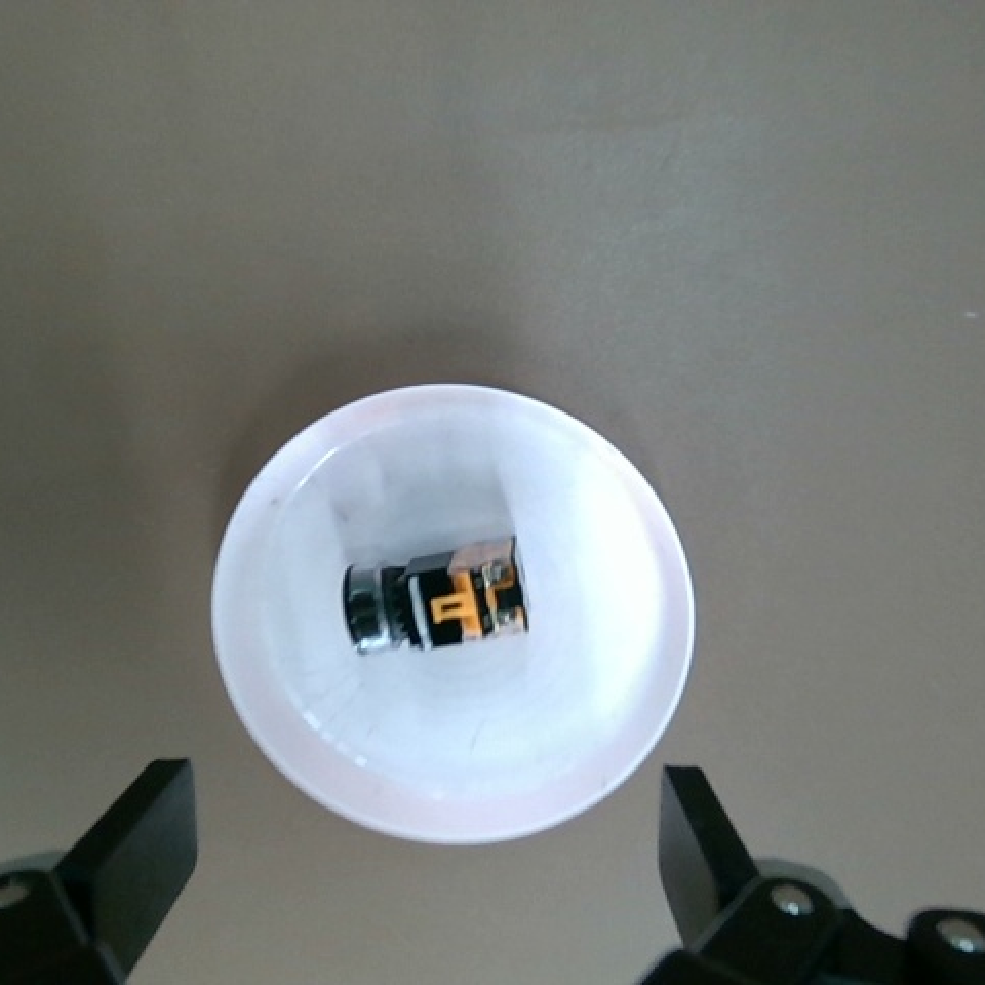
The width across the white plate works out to 0.186 meters.
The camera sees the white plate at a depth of 0.329 meters.
